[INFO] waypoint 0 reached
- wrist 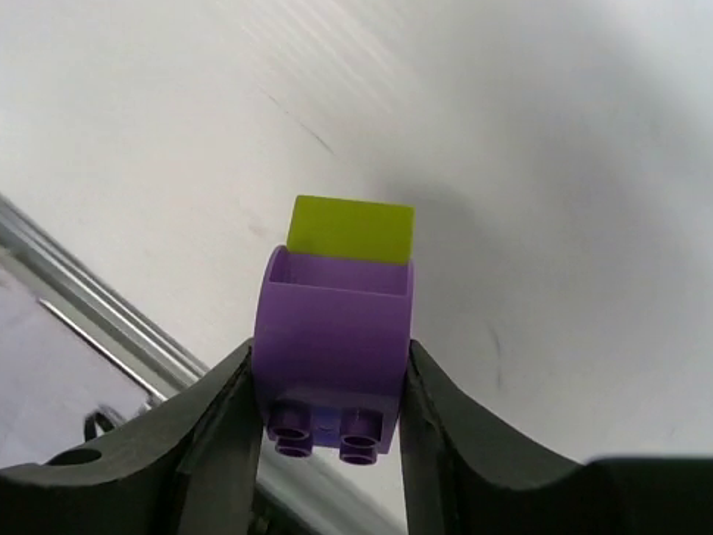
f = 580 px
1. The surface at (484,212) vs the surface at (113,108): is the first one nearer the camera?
yes
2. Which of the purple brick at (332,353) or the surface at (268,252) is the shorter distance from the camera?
the purple brick at (332,353)
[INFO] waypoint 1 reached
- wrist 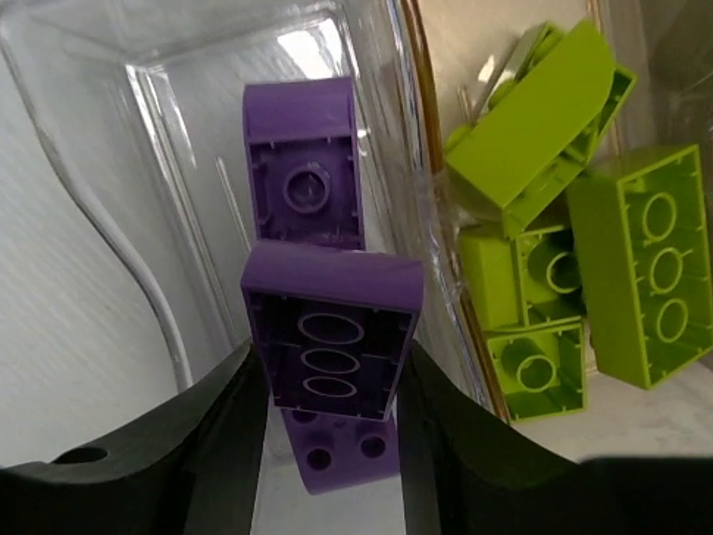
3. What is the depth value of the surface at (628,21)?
18.2 cm
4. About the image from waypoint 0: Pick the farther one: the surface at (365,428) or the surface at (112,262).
the surface at (112,262)
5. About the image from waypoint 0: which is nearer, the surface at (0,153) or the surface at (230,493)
the surface at (230,493)
